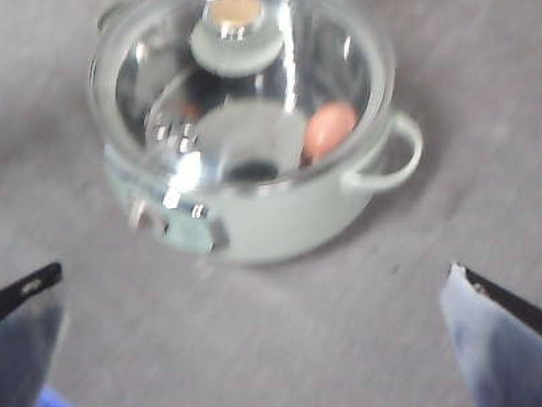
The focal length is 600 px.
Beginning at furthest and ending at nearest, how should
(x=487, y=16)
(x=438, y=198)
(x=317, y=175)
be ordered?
(x=487, y=16) → (x=438, y=198) → (x=317, y=175)

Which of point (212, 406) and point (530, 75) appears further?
point (530, 75)

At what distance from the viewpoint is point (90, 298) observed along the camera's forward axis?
0.52 metres

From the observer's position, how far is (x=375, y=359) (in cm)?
48.8

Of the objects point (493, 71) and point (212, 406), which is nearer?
point (212, 406)

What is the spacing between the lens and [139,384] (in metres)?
0.48

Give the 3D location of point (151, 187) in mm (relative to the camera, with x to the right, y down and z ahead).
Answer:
(-86, -12, 432)

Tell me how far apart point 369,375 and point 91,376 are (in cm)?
21.9

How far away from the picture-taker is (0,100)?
63.1 centimetres

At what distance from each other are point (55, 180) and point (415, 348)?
362 millimetres

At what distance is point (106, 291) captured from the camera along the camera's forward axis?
52.2cm

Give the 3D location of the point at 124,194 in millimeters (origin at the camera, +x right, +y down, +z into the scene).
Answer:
(-114, -7, 467)

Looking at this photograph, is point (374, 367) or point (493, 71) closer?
point (374, 367)

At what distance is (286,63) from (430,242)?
210mm

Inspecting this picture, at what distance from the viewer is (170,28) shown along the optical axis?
1.716ft

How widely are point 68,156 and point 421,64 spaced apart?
1.239 ft

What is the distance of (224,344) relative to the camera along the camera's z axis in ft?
1.63

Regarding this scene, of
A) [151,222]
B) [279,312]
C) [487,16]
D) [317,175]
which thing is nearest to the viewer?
[317,175]

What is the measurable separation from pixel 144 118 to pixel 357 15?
20.7 cm

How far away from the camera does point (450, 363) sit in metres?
0.48

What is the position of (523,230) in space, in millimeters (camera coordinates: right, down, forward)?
(222, 23, 539)

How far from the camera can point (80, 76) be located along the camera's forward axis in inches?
25.37

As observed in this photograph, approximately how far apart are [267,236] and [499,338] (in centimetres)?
35.3
